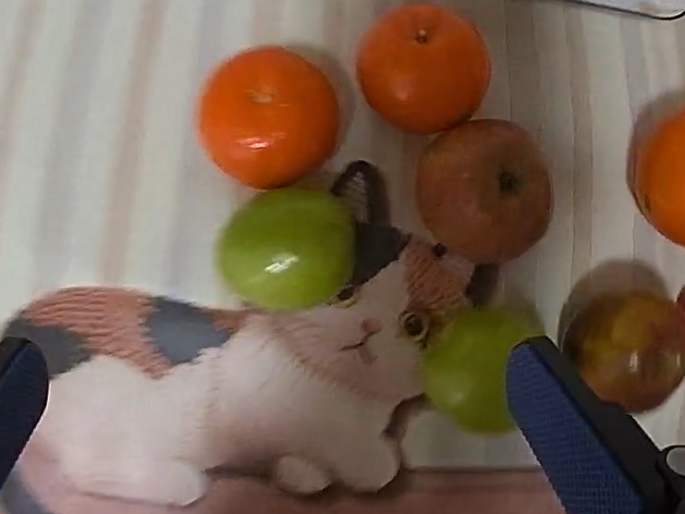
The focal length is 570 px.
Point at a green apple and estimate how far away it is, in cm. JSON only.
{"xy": [287, 247], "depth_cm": 23.6}
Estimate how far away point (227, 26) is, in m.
0.301
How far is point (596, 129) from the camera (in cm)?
28.1
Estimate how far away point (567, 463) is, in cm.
8.4
